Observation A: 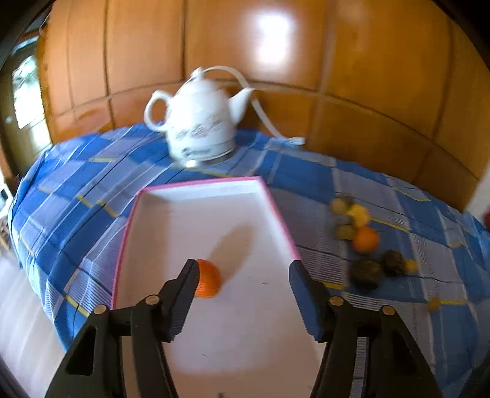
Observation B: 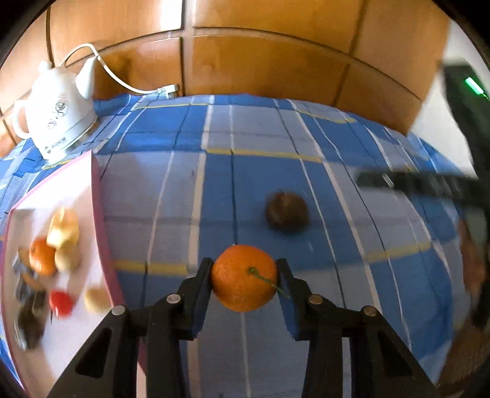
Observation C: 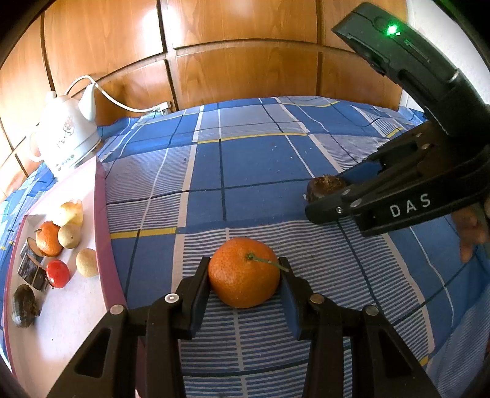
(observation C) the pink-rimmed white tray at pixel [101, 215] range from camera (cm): 14
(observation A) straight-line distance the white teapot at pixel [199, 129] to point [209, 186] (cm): 12
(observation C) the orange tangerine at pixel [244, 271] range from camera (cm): 9
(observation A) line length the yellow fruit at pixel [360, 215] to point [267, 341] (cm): 23
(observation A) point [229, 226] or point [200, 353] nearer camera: point [200, 353]
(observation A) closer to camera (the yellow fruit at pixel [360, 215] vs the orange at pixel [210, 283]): orange
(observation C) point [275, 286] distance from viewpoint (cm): 10
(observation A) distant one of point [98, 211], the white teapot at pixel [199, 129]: white teapot at pixel [199, 129]
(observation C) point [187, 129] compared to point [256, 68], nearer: point [187, 129]
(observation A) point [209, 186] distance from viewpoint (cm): 28
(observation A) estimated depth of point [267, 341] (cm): 15
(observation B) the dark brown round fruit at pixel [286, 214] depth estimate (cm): 17
